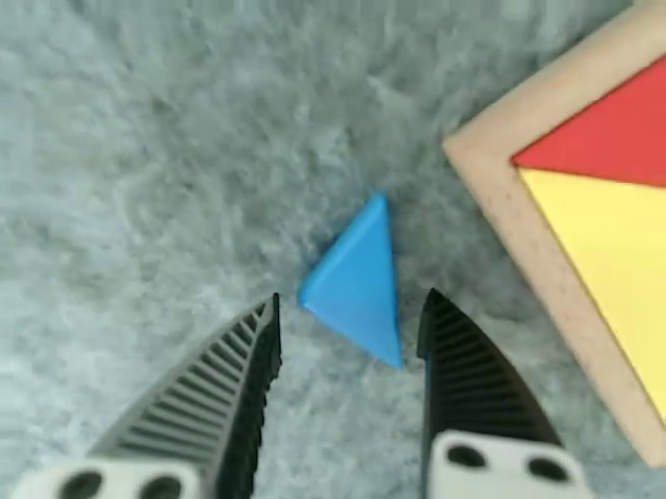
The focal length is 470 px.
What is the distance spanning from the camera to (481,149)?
9.9 cm

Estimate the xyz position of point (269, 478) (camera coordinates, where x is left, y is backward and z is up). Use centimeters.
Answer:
(1.6, -14.4, -7.1)

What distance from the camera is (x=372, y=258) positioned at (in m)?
0.110

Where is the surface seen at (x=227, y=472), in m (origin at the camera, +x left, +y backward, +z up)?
(0.016, -0.077, -0.037)

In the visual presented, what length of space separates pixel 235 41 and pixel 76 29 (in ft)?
0.106

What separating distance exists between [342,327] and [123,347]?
2.29 inches

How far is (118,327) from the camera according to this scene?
12.2 cm

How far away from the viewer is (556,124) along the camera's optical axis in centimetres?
9.7

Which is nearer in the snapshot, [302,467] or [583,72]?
[583,72]

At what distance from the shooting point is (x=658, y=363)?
120 mm

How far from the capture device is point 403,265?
11.9 cm

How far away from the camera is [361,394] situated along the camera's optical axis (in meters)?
0.131

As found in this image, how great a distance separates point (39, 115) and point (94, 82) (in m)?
0.015

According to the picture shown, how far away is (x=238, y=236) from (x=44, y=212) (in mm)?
45

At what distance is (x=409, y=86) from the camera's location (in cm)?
10.1

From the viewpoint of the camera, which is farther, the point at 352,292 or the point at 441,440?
the point at 352,292

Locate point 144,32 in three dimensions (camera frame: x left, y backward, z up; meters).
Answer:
(0.037, -0.097, 0.044)

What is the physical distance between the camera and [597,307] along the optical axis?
0.373ft

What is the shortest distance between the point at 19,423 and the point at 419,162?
0.132 meters

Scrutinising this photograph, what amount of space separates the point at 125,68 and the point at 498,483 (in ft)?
0.336
